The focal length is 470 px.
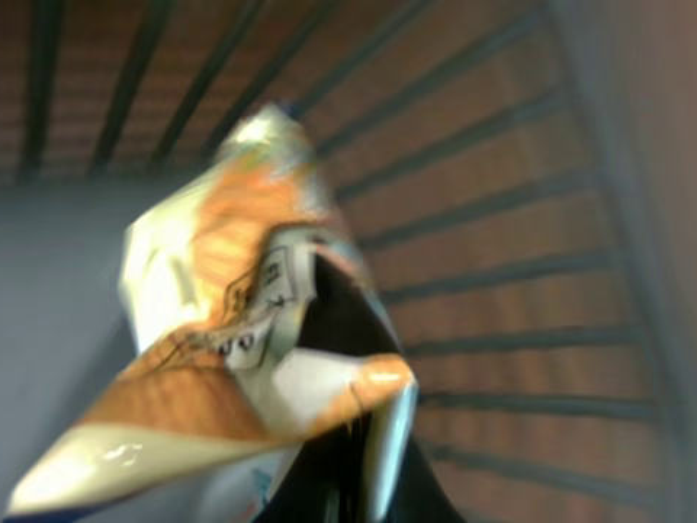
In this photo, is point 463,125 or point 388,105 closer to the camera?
point 463,125

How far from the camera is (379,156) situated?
0.863 feet

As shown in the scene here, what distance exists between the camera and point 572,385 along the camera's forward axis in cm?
21.8

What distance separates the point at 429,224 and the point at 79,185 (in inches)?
7.75

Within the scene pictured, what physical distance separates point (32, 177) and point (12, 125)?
0.043 metres

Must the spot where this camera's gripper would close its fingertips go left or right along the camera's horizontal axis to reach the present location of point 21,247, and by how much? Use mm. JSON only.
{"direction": "left", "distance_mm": 174}

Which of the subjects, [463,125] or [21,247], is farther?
[21,247]

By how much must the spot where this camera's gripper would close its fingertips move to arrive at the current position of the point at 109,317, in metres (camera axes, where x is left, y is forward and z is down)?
(0.136, 0.172, -0.003)

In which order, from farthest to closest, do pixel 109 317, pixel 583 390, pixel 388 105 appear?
pixel 109 317, pixel 388 105, pixel 583 390

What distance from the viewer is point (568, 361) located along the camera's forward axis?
219 millimetres

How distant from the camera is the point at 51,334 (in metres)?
0.253

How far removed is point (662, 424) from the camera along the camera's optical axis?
19.4 centimetres

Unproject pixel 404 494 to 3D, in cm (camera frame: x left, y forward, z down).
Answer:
(-0.7, 6.0, 3.0)

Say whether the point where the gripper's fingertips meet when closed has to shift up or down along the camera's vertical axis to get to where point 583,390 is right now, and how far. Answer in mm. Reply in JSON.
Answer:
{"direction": "down", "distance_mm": 26}

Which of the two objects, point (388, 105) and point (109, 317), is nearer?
point (388, 105)

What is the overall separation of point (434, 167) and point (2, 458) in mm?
258

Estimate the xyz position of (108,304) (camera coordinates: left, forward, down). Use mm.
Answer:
(135, 268, 24)

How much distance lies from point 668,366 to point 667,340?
1.1 cm

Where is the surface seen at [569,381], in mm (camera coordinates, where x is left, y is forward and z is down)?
(-105, 219, 57)

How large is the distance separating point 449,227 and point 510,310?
53 millimetres

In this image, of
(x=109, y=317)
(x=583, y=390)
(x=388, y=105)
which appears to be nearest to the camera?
(x=583, y=390)

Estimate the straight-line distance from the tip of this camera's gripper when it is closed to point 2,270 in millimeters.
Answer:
236

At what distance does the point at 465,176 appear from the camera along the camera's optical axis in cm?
23.2

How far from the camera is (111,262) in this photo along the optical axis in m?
0.272

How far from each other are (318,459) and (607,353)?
183 mm

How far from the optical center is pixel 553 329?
22.2 cm

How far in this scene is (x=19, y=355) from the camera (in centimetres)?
24.4
